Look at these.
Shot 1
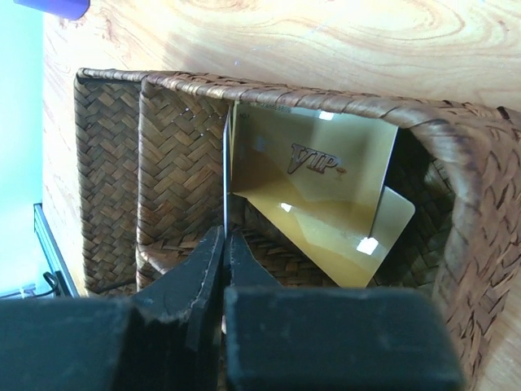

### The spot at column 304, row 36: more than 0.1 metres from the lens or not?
Yes

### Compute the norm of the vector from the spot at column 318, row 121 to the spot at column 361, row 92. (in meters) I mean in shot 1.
0.029 metres

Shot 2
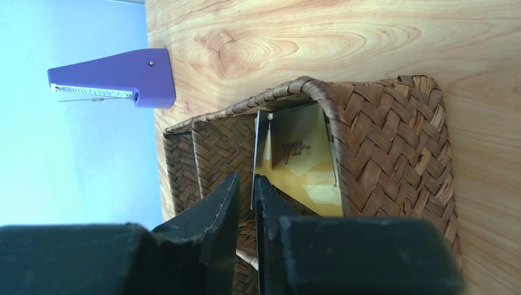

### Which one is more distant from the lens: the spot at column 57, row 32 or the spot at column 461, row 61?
The spot at column 57, row 32

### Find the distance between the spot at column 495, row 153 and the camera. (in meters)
0.115 metres

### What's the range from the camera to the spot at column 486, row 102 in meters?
0.115 metres

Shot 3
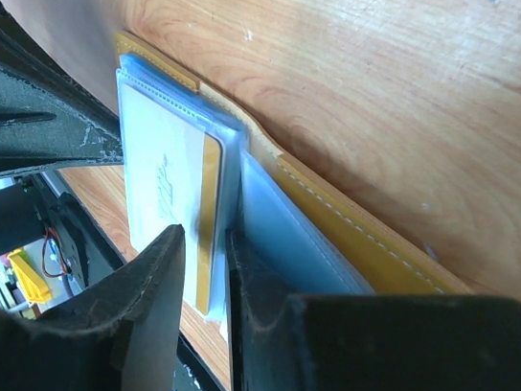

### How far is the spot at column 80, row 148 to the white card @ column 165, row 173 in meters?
0.046 metres

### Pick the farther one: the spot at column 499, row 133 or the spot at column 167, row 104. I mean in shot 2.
The spot at column 167, row 104

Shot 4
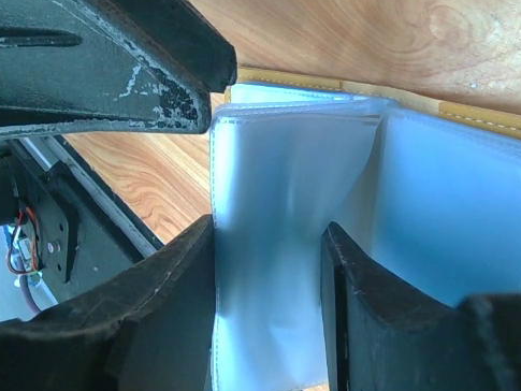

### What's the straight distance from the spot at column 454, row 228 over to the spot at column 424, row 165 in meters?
0.019 metres

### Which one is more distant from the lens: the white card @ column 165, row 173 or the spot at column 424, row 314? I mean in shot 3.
The white card @ column 165, row 173

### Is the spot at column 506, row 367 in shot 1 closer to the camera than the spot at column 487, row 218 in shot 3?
No

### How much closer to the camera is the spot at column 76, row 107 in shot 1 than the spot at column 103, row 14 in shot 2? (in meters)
0.394 metres

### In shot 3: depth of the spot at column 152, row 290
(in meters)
0.088 metres

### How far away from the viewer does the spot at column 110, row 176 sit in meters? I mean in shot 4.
0.298 metres

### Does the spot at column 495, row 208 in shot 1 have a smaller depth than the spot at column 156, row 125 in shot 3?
Yes

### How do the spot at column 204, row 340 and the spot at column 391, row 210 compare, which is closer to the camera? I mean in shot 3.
The spot at column 391, row 210

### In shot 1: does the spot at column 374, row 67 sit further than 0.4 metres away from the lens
No

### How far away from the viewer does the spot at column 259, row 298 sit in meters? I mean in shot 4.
0.140 metres

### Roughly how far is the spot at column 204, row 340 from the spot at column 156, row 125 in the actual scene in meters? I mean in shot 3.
0.128 metres

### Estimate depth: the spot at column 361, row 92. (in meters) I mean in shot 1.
0.170 metres

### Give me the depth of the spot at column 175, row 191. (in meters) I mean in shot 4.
0.250 metres

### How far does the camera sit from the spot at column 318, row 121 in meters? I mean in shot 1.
0.162 metres

